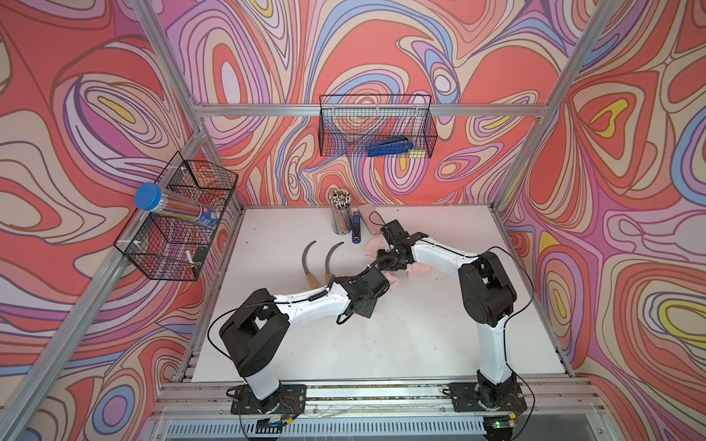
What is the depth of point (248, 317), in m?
0.468
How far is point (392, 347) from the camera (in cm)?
85.6
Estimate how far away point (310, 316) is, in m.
0.528
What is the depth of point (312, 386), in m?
0.783
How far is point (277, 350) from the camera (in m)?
0.482
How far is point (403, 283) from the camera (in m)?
0.969
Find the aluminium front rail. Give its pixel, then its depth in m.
(211, 398), 0.760 m
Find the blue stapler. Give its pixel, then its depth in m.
(356, 217), 1.152 m
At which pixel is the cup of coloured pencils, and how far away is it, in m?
(342, 222), 1.076 m
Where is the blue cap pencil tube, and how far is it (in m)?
(185, 208), 0.706 m
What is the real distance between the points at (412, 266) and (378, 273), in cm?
32.7
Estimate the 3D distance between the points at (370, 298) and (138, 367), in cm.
62.8
